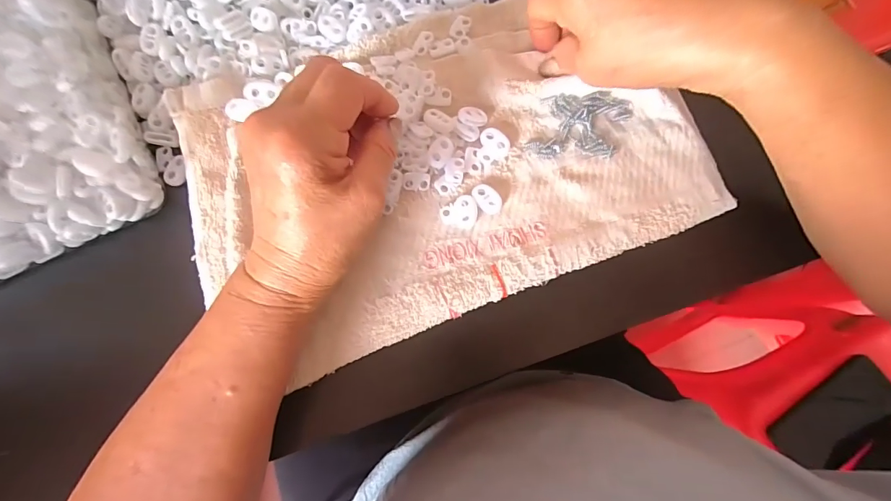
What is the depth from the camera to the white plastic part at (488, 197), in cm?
27.7
